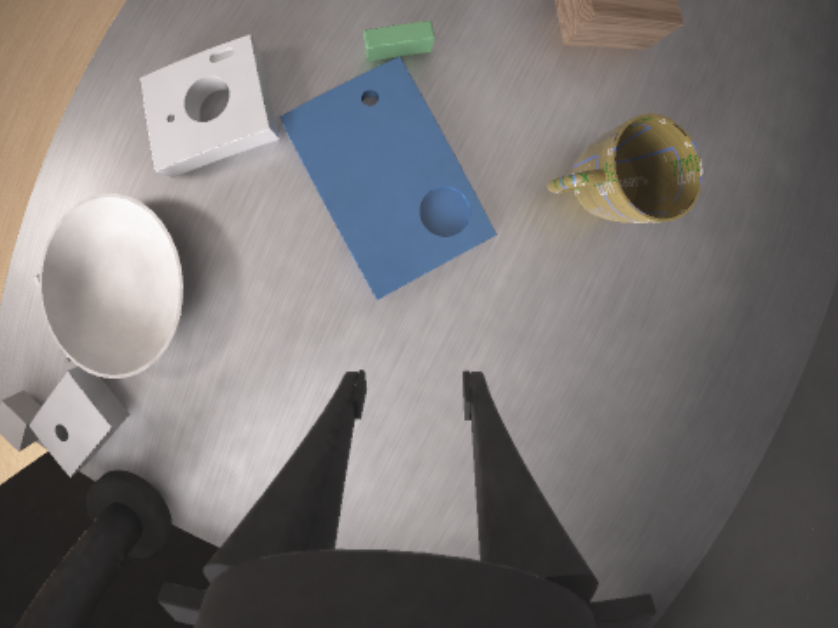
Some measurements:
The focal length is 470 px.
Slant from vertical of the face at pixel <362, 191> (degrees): 90
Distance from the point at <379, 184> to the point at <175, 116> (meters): 0.169
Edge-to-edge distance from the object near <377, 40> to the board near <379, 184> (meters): 0.006
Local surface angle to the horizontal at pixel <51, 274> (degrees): 61
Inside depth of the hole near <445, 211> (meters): 0.007
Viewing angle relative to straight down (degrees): 9
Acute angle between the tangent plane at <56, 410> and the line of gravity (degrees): 90
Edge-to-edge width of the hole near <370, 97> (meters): 0.013
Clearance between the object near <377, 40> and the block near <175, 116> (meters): 0.083
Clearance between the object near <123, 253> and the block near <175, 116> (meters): 0.025
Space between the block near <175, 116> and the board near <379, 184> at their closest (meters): 0.006
